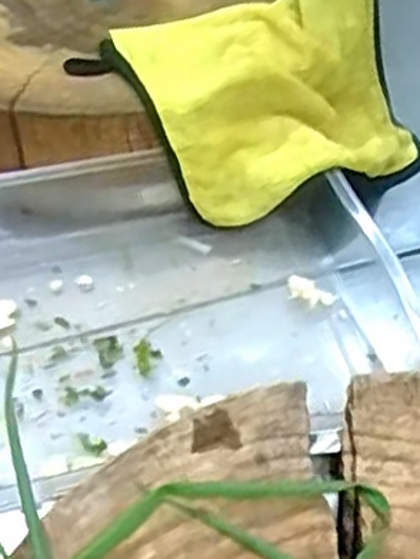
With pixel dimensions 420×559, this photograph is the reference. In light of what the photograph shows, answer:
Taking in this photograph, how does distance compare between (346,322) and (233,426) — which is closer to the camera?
(233,426)

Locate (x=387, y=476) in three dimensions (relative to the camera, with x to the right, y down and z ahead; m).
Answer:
(0.085, 0.094, 0.430)

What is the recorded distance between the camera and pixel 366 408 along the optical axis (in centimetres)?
45.5

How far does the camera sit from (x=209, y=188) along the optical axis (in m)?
0.66

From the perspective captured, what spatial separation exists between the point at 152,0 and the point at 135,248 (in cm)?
23.0

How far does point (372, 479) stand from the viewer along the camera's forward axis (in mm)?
431

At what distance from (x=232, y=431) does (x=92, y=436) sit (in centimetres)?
14.1

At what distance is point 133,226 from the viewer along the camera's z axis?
26.57 inches

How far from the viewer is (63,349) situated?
24.32 inches

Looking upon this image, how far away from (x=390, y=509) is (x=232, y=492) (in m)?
0.07

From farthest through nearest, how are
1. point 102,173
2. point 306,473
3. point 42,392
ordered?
point 102,173, point 42,392, point 306,473

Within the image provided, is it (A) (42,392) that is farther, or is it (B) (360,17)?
(B) (360,17)

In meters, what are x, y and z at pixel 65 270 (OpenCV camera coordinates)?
(-0.108, -0.007, 0.664)

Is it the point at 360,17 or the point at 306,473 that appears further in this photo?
the point at 360,17

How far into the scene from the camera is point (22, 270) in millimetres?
658

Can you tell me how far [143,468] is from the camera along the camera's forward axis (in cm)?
43.9

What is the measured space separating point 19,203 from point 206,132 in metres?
0.15

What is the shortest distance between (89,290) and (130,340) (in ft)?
0.20

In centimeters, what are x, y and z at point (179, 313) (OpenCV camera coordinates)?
(-2.2, 2.4, 63.5)

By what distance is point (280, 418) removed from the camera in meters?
0.46

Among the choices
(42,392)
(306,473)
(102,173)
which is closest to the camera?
(306,473)

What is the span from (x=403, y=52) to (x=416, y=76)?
0.150 feet

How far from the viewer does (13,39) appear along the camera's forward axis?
732mm
